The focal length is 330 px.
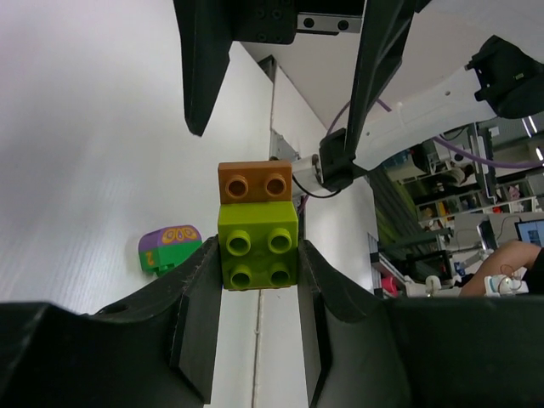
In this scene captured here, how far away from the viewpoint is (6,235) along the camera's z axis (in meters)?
0.253

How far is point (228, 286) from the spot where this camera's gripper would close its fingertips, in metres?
0.023

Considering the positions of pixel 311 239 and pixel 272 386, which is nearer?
pixel 272 386

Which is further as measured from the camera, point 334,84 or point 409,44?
point 334,84

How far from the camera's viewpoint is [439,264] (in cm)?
234.6

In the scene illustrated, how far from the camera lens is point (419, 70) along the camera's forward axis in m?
0.737

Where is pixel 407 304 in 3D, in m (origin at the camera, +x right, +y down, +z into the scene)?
(0.014, 0.011, 0.035)

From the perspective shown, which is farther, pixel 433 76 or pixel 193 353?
pixel 433 76

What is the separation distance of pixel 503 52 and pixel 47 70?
0.494 meters

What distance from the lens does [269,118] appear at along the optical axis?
26.70 inches

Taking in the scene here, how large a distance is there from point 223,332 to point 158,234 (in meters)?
0.163

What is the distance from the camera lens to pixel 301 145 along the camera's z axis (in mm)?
763

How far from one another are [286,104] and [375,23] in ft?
2.063

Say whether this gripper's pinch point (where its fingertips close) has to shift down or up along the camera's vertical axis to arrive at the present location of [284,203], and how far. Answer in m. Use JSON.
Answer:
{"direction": "up", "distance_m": 0.019}

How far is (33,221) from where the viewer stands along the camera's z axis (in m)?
0.270

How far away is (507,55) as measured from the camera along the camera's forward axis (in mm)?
384

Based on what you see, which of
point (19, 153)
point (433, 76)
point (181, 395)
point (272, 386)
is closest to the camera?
point (181, 395)

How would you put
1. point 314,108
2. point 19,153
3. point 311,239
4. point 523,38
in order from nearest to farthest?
point 19,153 → point 523,38 → point 311,239 → point 314,108

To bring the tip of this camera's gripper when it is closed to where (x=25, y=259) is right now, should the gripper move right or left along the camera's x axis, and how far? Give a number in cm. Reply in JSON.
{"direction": "left", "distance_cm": 18.9}

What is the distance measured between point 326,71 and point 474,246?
9.892ft

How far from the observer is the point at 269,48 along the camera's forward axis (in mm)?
729

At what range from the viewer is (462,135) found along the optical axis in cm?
71.5

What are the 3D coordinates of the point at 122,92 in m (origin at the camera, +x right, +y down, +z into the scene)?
(-0.176, -0.129, 0.382)

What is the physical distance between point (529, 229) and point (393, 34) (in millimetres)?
3252

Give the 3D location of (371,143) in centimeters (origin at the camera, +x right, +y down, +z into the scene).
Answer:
(14.5, -9.2, 50.3)

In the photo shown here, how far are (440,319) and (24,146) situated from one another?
34.2 cm

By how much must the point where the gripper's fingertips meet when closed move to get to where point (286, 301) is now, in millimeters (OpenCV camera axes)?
(26, 141, 397)
